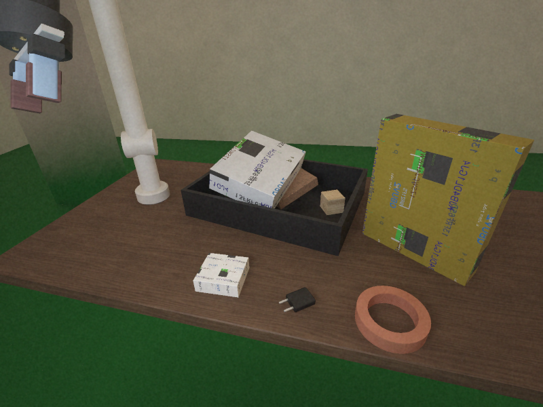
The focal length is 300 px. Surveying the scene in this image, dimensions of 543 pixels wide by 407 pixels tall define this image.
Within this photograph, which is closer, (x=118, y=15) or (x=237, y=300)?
(x=237, y=300)

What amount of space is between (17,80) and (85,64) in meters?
1.768

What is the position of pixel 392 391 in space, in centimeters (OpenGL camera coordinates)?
(42.1, -65.4, -103.3)

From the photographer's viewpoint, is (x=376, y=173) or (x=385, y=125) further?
(x=376, y=173)

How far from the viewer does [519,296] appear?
1.713 ft

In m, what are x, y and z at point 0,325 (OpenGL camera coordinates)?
(-1.190, -0.535, -1.305)

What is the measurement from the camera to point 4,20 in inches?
10.53

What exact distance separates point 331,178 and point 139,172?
0.532 m

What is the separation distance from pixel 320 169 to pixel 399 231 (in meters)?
0.326

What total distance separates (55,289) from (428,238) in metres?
0.722

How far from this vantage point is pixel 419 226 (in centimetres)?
57.0

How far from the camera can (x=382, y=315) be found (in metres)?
0.493

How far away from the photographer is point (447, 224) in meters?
0.527

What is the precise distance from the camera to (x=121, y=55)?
651 mm

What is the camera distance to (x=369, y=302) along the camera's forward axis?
49.8 centimetres

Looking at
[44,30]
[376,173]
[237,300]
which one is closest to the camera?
[44,30]

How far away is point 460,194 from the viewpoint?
493 mm

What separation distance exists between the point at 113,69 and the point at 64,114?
1459 millimetres

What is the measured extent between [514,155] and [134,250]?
0.705 meters

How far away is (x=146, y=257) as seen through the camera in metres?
0.633

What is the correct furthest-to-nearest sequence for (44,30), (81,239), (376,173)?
1. (81,239)
2. (376,173)
3. (44,30)

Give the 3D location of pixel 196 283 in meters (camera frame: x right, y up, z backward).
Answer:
(-0.135, -0.144, -0.535)

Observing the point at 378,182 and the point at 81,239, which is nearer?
the point at 378,182
